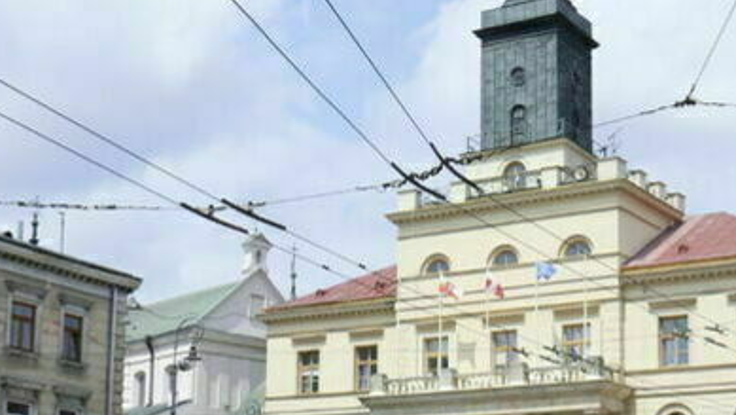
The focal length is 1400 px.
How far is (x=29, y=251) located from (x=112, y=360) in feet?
18.1

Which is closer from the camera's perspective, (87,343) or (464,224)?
(87,343)

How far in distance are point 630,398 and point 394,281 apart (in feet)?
45.3

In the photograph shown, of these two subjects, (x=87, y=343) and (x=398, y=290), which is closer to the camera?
(x=87, y=343)

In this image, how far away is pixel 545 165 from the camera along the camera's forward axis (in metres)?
63.2

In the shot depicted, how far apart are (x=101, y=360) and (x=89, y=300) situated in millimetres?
2177

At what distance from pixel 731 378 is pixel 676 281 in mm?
4810

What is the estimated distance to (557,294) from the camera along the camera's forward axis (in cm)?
6143

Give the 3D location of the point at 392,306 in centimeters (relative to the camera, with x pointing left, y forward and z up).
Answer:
(-119, 6714, -474)

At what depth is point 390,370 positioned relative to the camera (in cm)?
6643

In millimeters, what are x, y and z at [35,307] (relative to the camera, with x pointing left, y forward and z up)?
(11006, 46358, -3325)

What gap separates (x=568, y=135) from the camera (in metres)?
64.5

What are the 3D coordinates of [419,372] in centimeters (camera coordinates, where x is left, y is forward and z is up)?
(-237, 6447, -763)

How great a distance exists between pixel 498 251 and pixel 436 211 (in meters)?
3.54

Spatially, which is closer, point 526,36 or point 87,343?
point 87,343

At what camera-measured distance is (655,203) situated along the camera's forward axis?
63.3m

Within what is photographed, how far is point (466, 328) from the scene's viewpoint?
6375 cm

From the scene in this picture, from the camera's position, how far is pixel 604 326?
60014 millimetres

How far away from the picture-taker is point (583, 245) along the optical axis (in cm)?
6108

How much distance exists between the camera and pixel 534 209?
6205cm

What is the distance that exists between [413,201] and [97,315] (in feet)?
67.9
